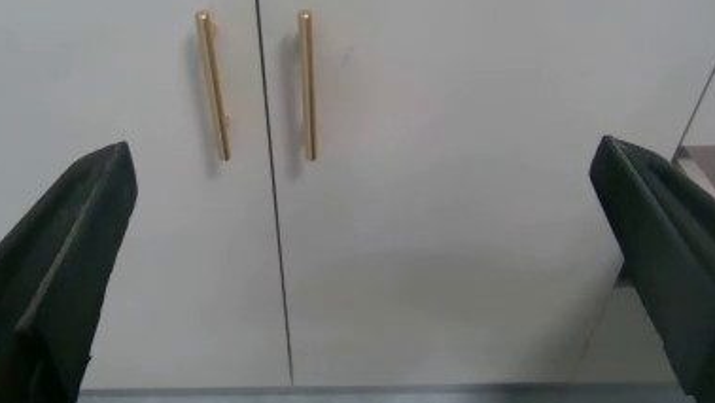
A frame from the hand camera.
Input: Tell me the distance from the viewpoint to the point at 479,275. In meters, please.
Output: I'd estimate 0.759 m.
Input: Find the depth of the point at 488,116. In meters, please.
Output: I'd say 0.600 m.
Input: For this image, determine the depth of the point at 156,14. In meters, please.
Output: The point at 156,14 sits about 0.502 m away.
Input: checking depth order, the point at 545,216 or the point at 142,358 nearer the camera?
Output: Looks like the point at 545,216.
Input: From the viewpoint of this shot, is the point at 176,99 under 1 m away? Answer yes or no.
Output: Yes.
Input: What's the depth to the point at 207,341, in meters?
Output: Roughly 0.807 m.
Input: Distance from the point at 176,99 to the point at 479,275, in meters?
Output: Somewhere around 0.412 m.
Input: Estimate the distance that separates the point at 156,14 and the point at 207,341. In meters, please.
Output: roughly 0.456 m
